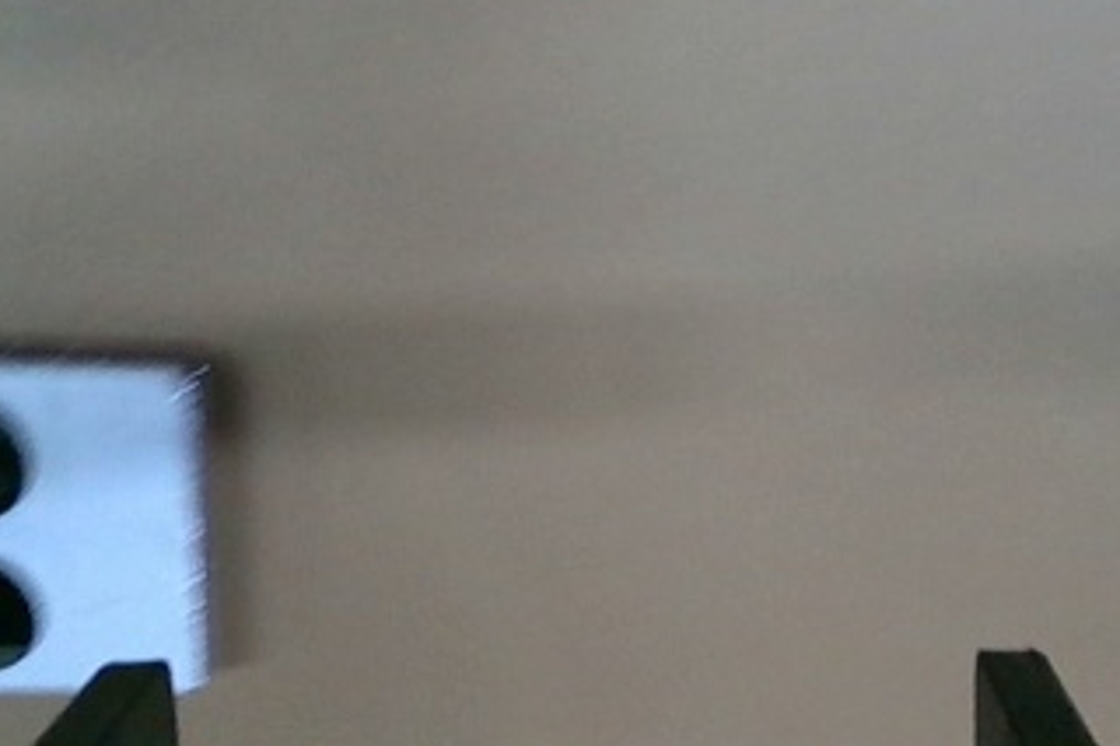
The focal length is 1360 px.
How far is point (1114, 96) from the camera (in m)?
0.321
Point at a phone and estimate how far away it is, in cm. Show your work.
Pixel: (40, 527)
Edge pixels: (35, 346), (40, 693)
Size in the image = √((40 - 35)² + (693 - 346)²) = 347 px
Physical size ≈ 8.6 cm
Distance = focal length × physical size / size in the image = 1360 × 8.6 / 347 = 33.7 cm
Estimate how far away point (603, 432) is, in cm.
33.5
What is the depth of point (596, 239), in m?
0.324
